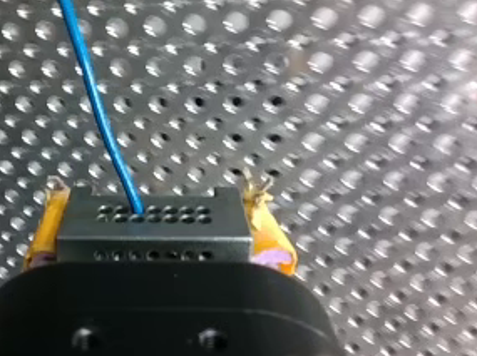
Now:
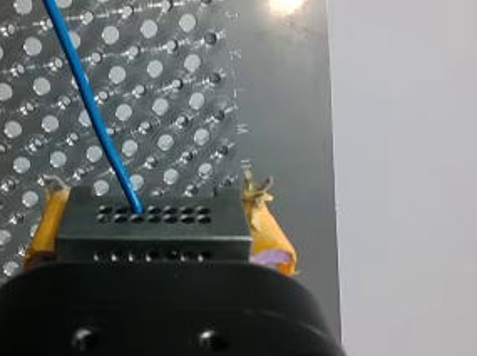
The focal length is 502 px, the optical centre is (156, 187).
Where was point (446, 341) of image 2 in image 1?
out of view
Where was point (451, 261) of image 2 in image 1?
out of view
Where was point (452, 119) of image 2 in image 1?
out of view
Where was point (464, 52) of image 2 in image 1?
out of view
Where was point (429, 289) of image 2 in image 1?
out of view
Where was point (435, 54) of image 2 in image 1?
out of view
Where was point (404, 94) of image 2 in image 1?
out of view
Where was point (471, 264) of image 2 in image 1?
out of view
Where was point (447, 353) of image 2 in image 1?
out of view
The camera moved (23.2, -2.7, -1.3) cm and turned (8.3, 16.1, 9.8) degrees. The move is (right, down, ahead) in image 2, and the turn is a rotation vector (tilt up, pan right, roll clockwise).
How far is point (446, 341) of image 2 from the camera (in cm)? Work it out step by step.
Match in image 1: out of view, so can't triangulate
Estimated depth ~ 38.6 cm
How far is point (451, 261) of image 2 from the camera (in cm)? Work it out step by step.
Match in image 1: out of view, so can't triangulate
Estimated depth ~ 36.8 cm
